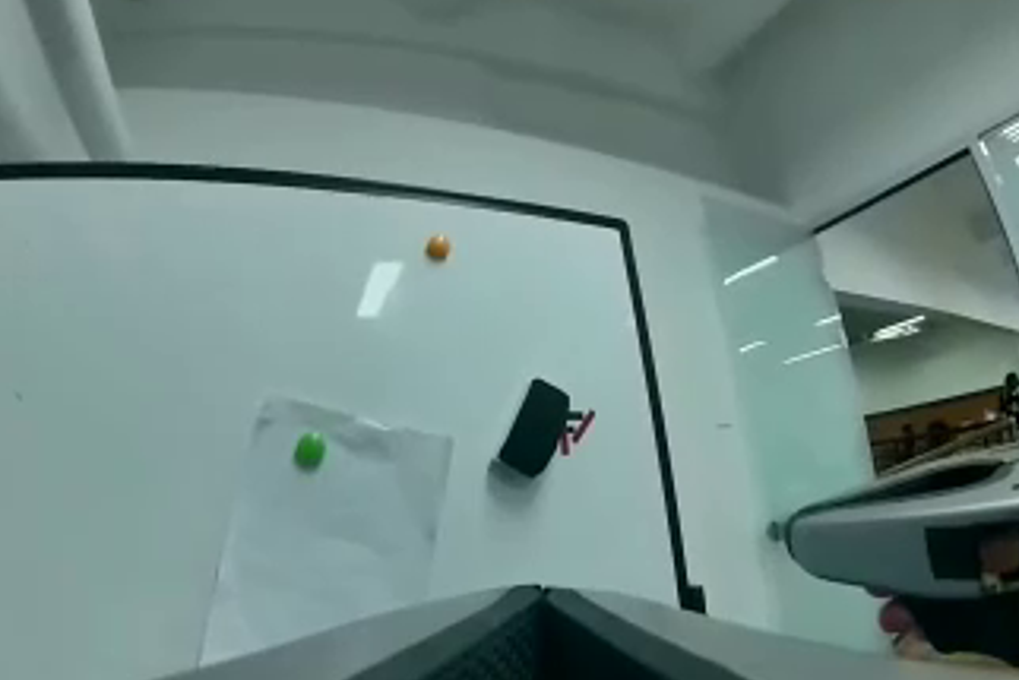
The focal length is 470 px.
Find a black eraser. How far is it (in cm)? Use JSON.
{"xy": [539, 428], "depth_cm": 55.8}
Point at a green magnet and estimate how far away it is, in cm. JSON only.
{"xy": [311, 453], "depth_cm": 45.9}
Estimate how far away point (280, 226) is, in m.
0.500
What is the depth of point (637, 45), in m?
2.340
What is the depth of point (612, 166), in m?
1.883
